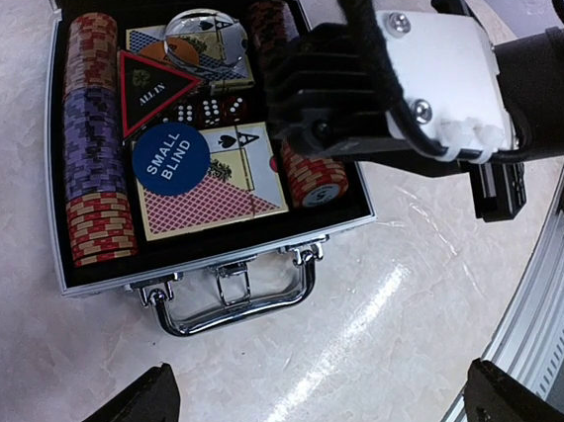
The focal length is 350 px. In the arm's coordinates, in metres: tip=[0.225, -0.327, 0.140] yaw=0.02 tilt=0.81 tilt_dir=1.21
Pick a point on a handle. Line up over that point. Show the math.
Handle: pixel (247, 307)
Where the gripper would land: (244, 348)
Gap right in the picture ≈ 0.001 m
Gap up in the picture ≈ 0.027 m
Picture right, in the arm's axes = (cos(yaw), sin(yaw)) = (cos(0.02), sin(0.02)) = (1.000, 0.020)
Picture up, in the arm's axes = (-sin(yaw), cos(yaw)) = (-0.020, 1.000)
Move = gap right × picture right + gap up × picture up = 0.001 × (1.000, 0.020) + 0.027 × (-0.020, 1.000) = (0.000, 0.027) m
Target = tip + move = (0.225, -0.327) + (0.000, 0.027) = (0.225, -0.300) m
Distance to move = √(0.000² + 0.027²) = 0.027 m
Lined up to begin with (within 0.02 m)? 0.027 ≥ 0.02, so no
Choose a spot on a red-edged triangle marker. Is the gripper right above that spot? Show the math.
Red-edged triangle marker: pixel (152, 85)
Where the gripper would land: (244, 348)
Gap right in the picture ≈ -0.074 m
Gap up in the picture ≈ 0.158 m
Picture right, in the arm's axes = (cos(yaw), sin(yaw)) = (cos(0.02), sin(0.02)) = (1.000, 0.020)
Picture up, in the arm's axes = (-sin(yaw), cos(yaw)) = (-0.020, 1.000)
Move = gap right × picture right + gap up × picture up = -0.074 × (1.000, 0.020) + 0.158 × (-0.020, 1.000) = (-0.077, 0.157) m
Target = tip + move = (0.225, -0.327) + (-0.077, 0.157) = (0.148, -0.170) m
Distance to move = √((-0.077)² + 0.157²) = 0.175 m
Lined up (within 0.02 m)? 0.175 ≥ 0.02, so no
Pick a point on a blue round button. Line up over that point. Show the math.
Blue round button: pixel (170, 154)
Where the gripper would land: (244, 348)
Gap right in the picture ≈ -0.055 m
Gap up in the picture ≈ 0.115 m
Picture right, in the arm's axes = (cos(yaw), sin(yaw)) = (cos(0.02), sin(0.02)) = (1.000, 0.020)
Picture up, in the arm's axes = (-sin(yaw), cos(yaw)) = (-0.020, 1.000)
Move = gap right × picture right + gap up × picture up = -0.055 × (1.000, 0.020) + 0.115 × (-0.020, 1.000) = (-0.057, 0.114) m
Target = tip + move = (0.225, -0.327) + (-0.057, 0.114) = (0.168, -0.213) m
Distance to move = √((-0.057)² + 0.114²) = 0.127 m
Lined up to begin with (within 0.02 m)? 0.127 ≥ 0.02, so no
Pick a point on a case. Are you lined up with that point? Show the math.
Case: pixel (143, 2)
Where the gripper would land: (244, 348)
Gap right in the picture ≈ -0.099 m
Gap up in the picture ≈ 0.235 m
Picture right, in the arm's axes = (cos(yaw), sin(yaw)) = (cos(0.02), sin(0.02)) = (1.000, 0.020)
Picture up, in the arm's axes = (-sin(yaw), cos(yaw)) = (-0.020, 1.000)
Move = gap right × picture right + gap up × picture up = -0.099 × (1.000, 0.020) + 0.235 × (-0.020, 1.000) = (-0.104, 0.233) m
Target = tip + move = (0.225, -0.327) + (-0.104, 0.233) = (0.121, -0.094) m
Distance to move = √((-0.104)² + 0.233²) = 0.255 m
Lined up (within 0.02 m)? 0.255 ≥ 0.02, so no
